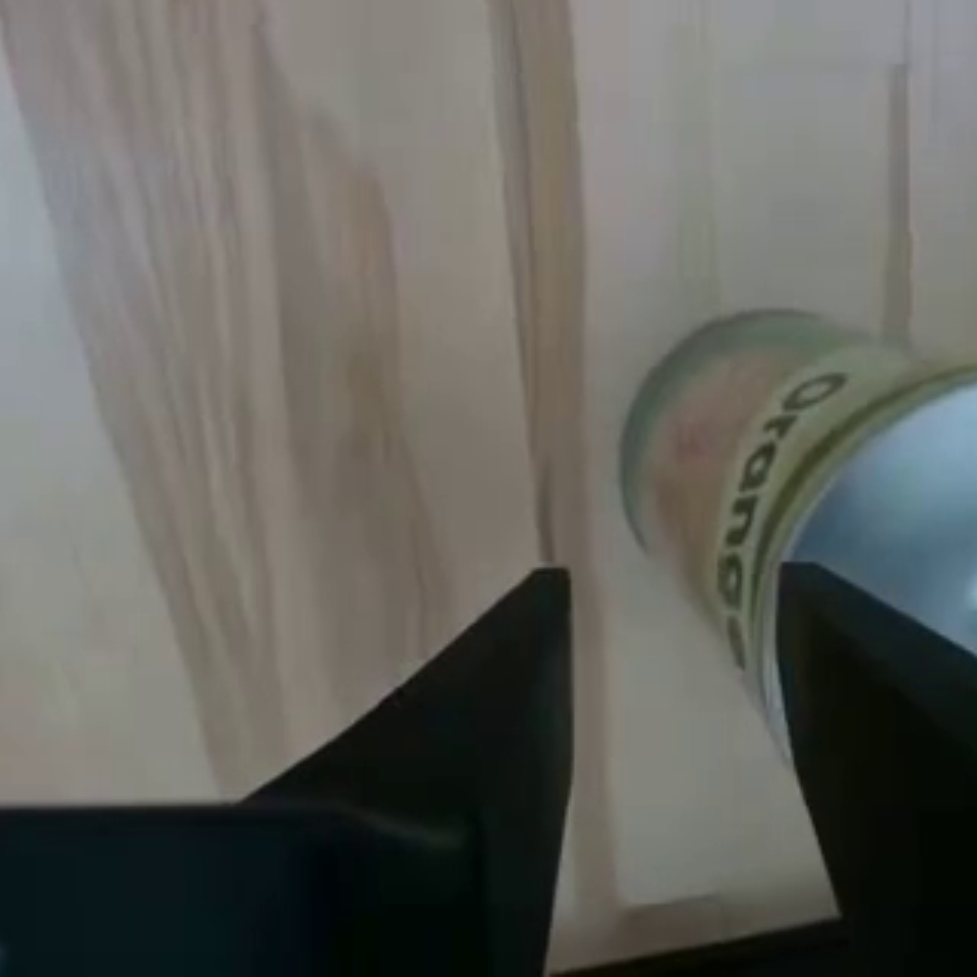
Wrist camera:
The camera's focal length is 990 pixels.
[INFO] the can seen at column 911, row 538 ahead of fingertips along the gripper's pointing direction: 12mm
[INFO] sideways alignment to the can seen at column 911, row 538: 30mm to the right
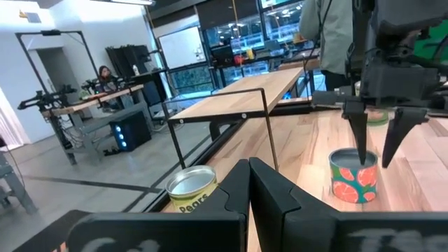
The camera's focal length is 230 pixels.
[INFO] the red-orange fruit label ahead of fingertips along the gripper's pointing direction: 174mm
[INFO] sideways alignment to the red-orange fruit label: 168mm to the right
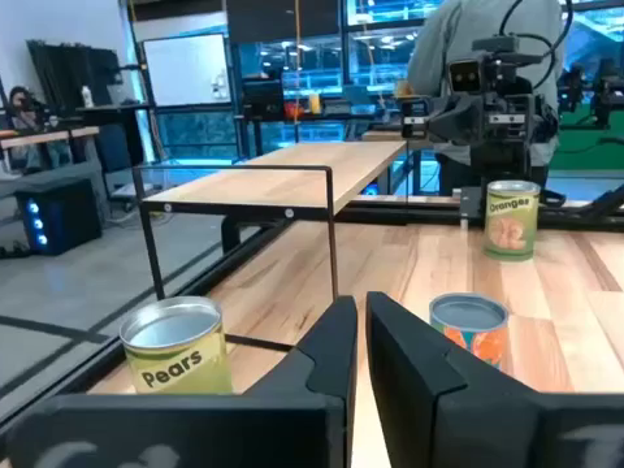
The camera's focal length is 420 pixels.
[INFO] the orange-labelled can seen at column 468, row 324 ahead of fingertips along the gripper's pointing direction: 202mm
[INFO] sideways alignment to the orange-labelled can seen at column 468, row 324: 111mm to the right
